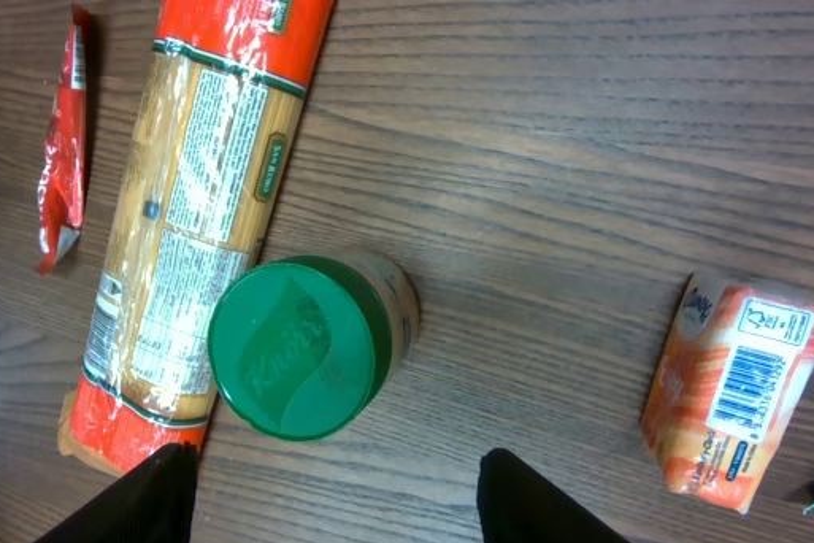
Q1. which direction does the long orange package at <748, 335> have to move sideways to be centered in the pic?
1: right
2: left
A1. 2: left

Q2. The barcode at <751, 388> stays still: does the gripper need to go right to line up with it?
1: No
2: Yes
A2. 2: Yes

